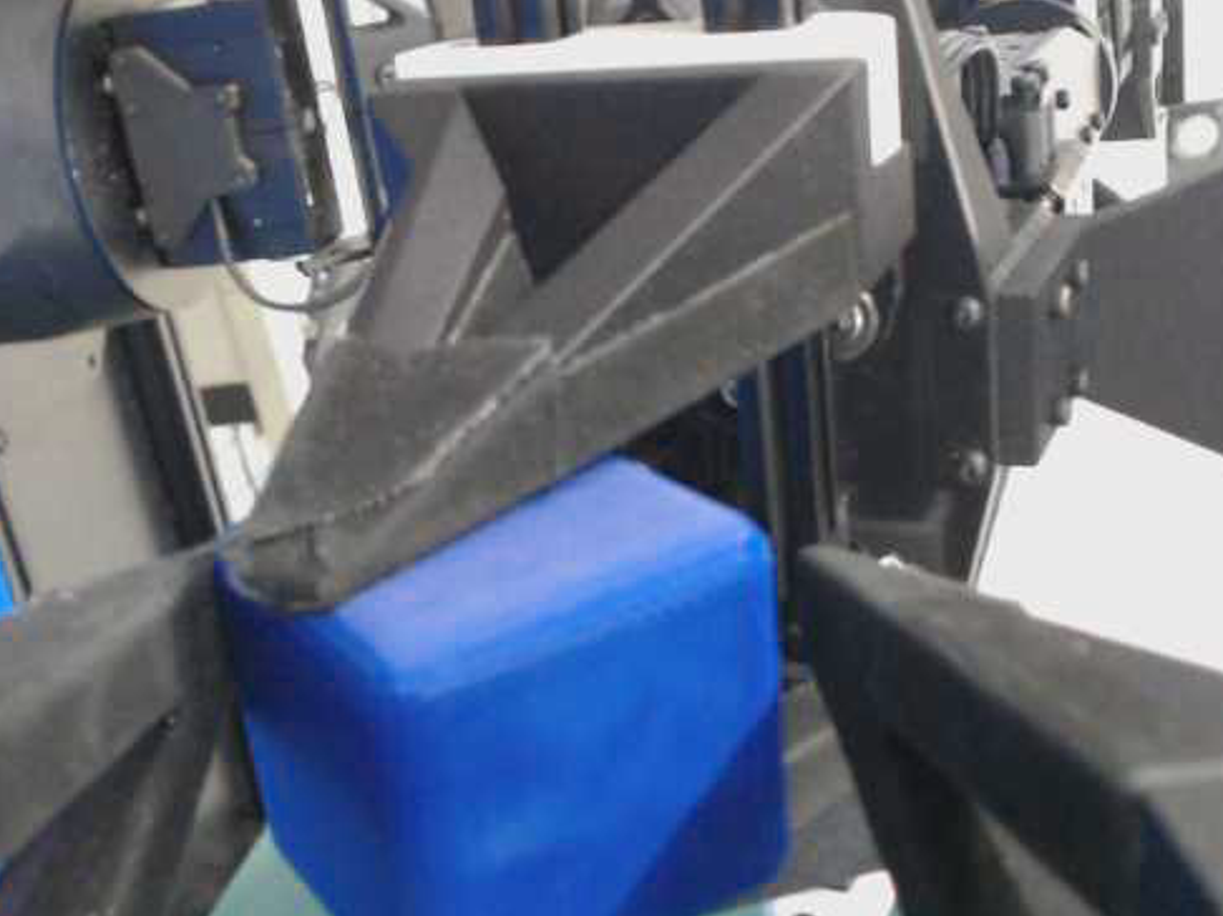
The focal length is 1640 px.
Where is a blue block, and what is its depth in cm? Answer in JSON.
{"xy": [517, 756], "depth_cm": 13.0}
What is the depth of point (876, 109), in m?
0.185
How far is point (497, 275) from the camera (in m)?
0.181
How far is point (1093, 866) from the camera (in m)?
0.094
